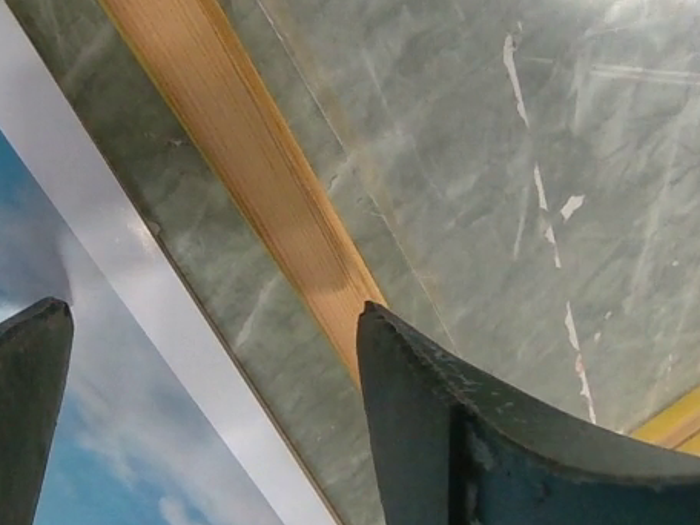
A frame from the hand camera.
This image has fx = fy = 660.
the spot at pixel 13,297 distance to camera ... 141 mm
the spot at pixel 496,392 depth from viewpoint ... 99 mm
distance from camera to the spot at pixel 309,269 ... 179 mm
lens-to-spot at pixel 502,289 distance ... 219 mm
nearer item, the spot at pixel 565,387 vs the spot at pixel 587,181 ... The spot at pixel 587,181
